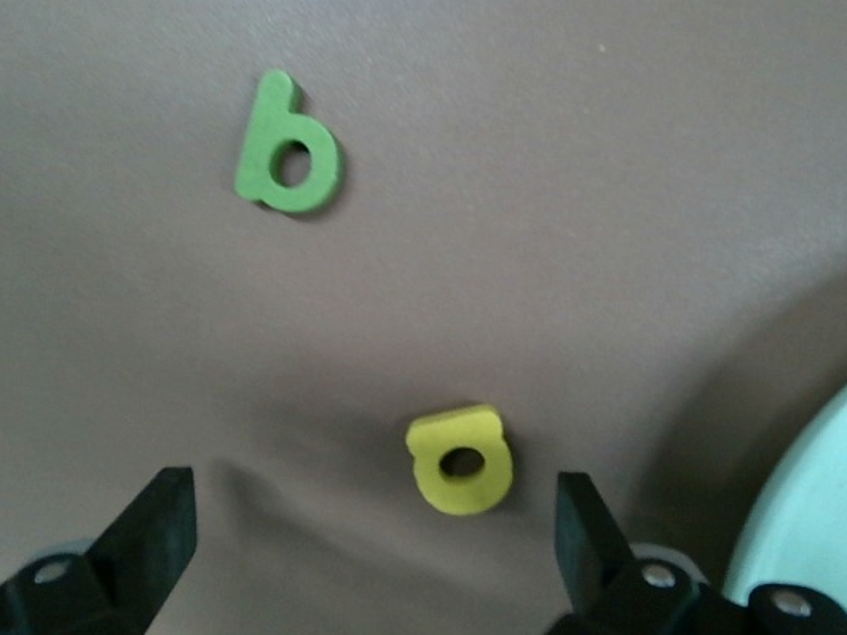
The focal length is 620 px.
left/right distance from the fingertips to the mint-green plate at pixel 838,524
0.111 metres to the right

